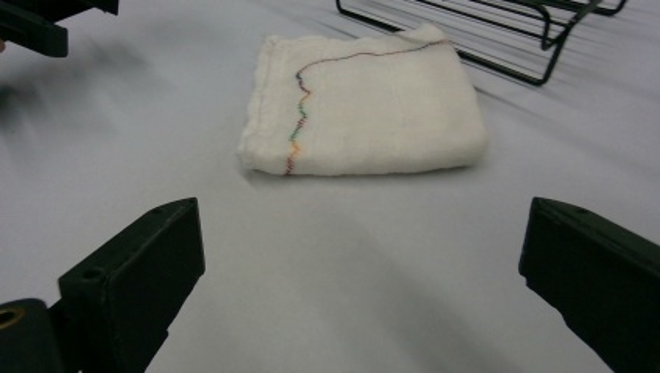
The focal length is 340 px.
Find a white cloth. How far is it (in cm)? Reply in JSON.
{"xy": [363, 109], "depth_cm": 20.6}
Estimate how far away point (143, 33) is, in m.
0.36
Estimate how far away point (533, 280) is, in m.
0.09
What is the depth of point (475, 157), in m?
0.18
